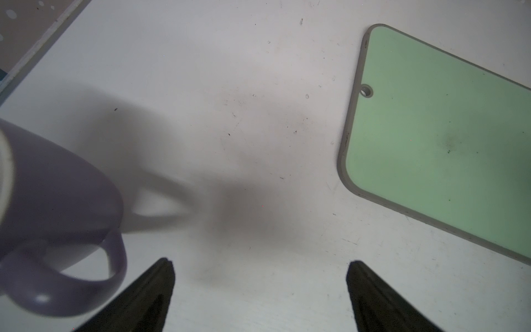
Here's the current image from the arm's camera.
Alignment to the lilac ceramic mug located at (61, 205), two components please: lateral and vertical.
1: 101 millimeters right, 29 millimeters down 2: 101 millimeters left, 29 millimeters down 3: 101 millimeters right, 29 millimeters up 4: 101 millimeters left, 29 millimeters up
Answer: 4: 101 millimeters left, 29 millimeters up
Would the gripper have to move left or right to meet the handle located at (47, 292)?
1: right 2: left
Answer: 2: left
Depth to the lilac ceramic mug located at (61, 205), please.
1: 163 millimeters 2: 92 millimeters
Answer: 2: 92 millimeters
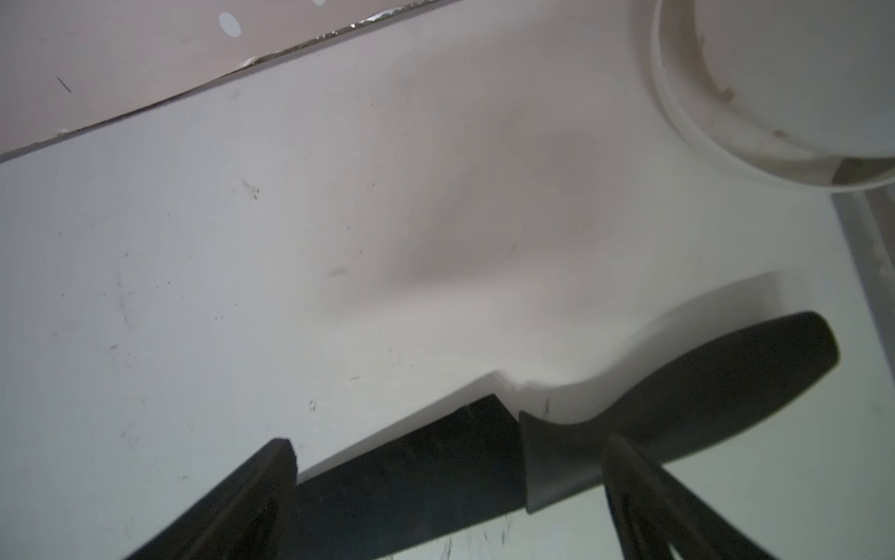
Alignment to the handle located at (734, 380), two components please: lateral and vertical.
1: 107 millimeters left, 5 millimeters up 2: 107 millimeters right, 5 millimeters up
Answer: 2: 107 millimeters right, 5 millimeters up
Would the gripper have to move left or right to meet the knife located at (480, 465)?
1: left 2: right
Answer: 2: right
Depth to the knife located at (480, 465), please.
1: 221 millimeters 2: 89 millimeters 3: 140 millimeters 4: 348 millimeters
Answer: 3: 140 millimeters
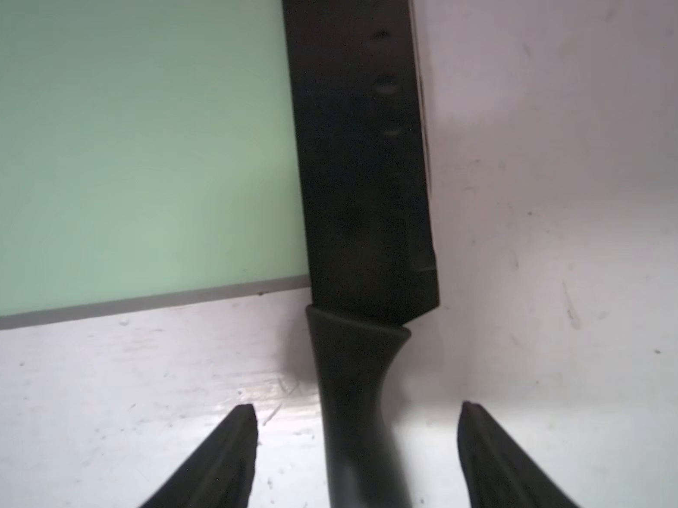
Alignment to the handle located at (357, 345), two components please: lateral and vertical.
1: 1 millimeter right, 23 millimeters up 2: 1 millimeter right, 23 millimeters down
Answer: 1: 1 millimeter right, 23 millimeters up
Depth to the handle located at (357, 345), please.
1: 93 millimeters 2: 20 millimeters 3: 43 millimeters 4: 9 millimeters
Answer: 1: 93 millimeters
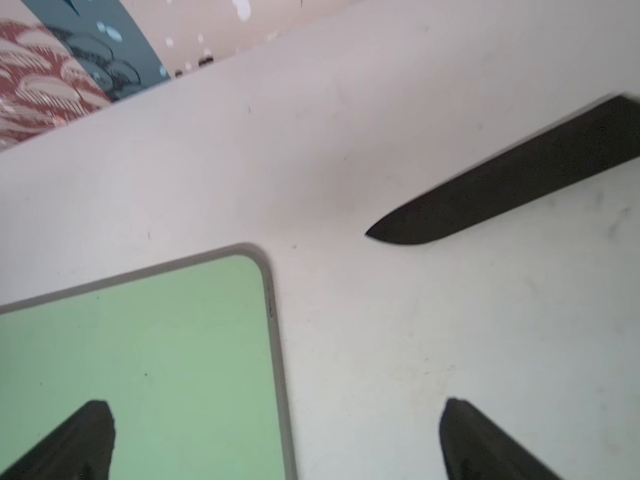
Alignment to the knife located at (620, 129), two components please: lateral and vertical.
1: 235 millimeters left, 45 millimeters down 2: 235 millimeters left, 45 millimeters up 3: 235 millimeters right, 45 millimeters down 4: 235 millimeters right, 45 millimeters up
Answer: 4: 235 millimeters right, 45 millimeters up
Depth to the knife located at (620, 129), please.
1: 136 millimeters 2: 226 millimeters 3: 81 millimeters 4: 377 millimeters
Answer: 2: 226 millimeters
